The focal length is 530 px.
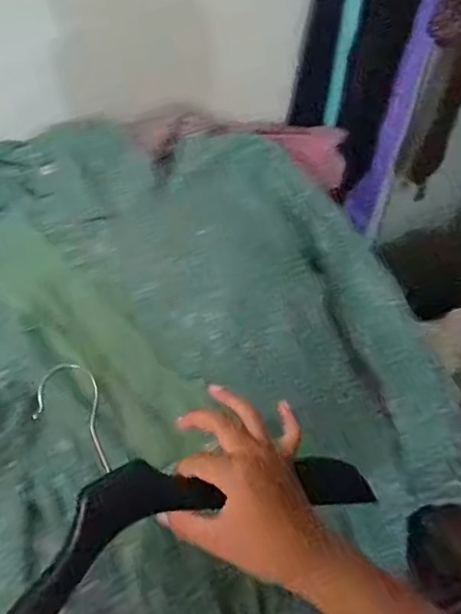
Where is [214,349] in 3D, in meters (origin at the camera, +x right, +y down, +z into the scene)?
(-0.022, 0.045, 0.664)

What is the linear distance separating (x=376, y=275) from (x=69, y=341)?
1.384ft

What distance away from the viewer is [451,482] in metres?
0.791

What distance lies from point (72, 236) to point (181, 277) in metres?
0.149

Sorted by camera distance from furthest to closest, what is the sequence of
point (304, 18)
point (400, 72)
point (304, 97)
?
point (400, 72)
point (304, 97)
point (304, 18)

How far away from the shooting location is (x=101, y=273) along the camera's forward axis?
0.658 meters

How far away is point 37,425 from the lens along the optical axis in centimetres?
62.9

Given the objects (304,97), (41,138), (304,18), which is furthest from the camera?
(304,97)

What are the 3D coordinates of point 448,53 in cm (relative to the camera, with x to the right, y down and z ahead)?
(36.5, -42.6, 86.2)

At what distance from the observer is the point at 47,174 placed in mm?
646

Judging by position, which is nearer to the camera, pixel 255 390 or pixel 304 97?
pixel 255 390

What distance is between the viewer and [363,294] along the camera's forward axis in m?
0.762

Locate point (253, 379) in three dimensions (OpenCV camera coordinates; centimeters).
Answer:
(2.3, 7.7, 66.4)

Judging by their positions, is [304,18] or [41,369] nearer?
[41,369]

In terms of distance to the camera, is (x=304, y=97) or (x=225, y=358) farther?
(x=304, y=97)

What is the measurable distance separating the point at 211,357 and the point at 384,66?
24.18 inches

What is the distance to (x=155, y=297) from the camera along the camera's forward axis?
2.161 feet

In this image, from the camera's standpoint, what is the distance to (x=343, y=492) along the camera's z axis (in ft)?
1.779

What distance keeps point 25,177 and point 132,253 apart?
0.568ft

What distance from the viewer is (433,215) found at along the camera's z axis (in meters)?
1.177

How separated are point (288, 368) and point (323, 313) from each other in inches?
3.62

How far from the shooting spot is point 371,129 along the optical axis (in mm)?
997

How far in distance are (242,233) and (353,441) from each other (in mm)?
281
